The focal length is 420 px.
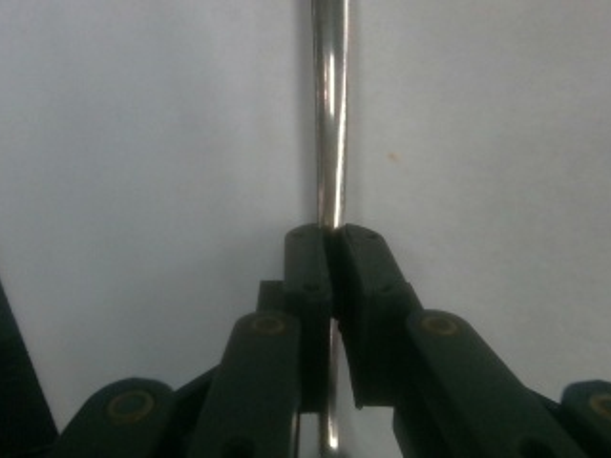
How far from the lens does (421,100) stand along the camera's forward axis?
10.8 centimetres

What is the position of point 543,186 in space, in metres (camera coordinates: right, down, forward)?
(0.064, -0.012, 0.114)

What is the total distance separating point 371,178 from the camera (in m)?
0.11

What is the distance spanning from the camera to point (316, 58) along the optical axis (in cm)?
10.1

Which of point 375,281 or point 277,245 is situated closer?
point 375,281

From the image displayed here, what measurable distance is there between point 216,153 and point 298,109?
0.02 meters

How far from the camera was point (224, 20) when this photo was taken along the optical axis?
10.2 cm

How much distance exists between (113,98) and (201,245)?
44 millimetres

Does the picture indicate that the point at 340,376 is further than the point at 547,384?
No

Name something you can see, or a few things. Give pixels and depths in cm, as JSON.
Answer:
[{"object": "thin shiny metal rod", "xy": [329, 115], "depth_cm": 10.4}]

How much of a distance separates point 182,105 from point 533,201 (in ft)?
0.32

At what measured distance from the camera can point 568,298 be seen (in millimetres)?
119

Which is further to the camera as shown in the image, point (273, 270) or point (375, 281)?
point (273, 270)

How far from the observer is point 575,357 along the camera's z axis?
0.400ft

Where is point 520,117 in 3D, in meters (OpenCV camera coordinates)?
(0.056, -0.029, 0.110)

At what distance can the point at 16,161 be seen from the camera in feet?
0.34

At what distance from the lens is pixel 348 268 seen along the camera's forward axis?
8.5cm

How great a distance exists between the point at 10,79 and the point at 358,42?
87 mm
